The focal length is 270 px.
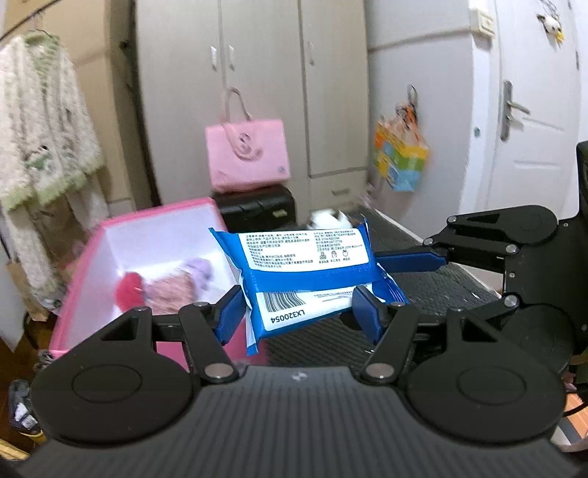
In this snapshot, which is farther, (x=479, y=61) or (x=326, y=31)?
(x=326, y=31)

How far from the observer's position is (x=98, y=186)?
1025 millimetres

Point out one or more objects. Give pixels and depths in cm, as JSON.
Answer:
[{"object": "black suitcase", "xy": [257, 210], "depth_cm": 103.8}, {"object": "black textured table", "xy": [434, 291], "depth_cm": 37.2}, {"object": "open pink box", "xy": [85, 276], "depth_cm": 26.6}, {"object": "colourful bag", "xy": [401, 162], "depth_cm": 96.2}, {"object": "pink tote bag", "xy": [246, 158], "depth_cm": 103.7}]

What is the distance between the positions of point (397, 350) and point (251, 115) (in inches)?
45.56

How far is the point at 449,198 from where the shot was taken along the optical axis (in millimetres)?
886

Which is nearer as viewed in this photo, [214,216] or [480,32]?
[214,216]

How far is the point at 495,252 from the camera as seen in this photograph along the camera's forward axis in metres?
0.136

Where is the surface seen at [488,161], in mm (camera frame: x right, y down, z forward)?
(676, -236, 777)

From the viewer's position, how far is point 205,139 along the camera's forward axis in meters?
1.056

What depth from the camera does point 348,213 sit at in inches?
23.86

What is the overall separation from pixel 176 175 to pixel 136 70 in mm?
509

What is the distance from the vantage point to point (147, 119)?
928mm

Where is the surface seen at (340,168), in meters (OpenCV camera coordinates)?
(0.221, -0.304, 1.361)

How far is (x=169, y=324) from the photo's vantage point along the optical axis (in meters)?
0.089

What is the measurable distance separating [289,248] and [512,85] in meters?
1.040

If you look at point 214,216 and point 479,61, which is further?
point 479,61

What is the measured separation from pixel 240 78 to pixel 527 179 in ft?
4.245

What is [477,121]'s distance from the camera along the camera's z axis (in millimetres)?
704
